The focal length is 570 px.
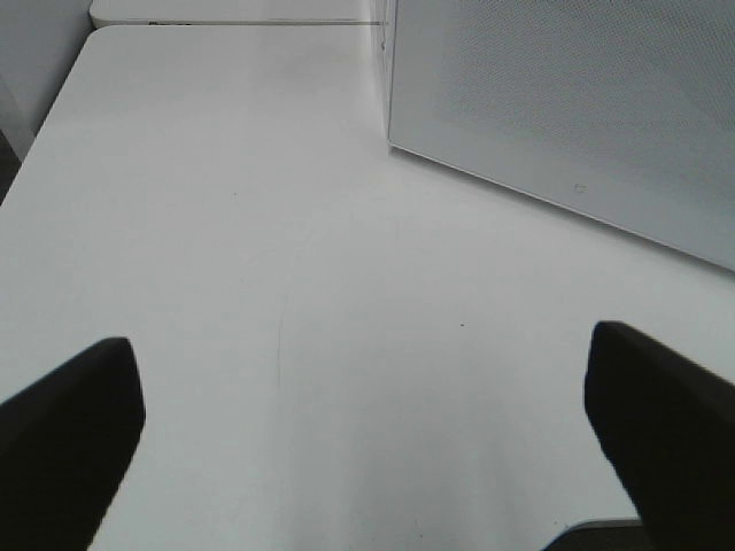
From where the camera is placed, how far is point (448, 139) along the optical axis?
480 mm

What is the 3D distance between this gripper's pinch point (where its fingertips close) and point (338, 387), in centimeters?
27.6

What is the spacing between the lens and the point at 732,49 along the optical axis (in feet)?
1.083

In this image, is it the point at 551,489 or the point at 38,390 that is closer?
the point at 38,390

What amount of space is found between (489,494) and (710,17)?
0.305 meters

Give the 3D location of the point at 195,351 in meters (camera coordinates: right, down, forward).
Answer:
(-0.121, 0.073, 0.407)

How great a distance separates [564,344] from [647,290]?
90 millimetres

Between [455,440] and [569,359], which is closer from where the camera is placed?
[455,440]

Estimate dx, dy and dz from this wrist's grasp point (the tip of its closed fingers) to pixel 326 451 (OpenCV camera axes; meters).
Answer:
(-0.024, 0.096, 0.240)

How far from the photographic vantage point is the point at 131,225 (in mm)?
486

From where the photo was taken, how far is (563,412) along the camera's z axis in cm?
37.9

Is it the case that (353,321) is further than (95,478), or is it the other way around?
(353,321)

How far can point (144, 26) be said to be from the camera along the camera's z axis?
70.1 centimetres

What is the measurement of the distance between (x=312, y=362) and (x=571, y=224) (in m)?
0.253

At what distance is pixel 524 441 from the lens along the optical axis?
36.6 centimetres

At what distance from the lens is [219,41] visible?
680mm

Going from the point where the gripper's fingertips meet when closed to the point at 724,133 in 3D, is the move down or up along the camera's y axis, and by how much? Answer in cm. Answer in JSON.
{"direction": "up", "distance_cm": 10.7}

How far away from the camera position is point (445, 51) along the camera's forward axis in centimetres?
41.8

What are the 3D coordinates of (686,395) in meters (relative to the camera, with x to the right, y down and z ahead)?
(0.050, 0.023, 0.090)

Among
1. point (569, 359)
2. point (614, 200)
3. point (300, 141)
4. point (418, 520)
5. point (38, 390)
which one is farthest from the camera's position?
point (300, 141)

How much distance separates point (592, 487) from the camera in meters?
0.349

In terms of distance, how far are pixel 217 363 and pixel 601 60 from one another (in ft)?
1.079

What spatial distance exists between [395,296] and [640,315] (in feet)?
0.603

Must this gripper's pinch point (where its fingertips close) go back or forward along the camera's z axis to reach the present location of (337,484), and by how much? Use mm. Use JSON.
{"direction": "forward", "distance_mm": 227}

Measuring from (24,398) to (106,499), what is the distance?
2.8 cm

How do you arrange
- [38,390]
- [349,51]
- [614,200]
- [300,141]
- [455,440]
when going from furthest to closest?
[349,51], [300,141], [614,200], [455,440], [38,390]

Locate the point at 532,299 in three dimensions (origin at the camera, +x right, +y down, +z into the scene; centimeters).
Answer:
(12.9, 3.8, 43.8)
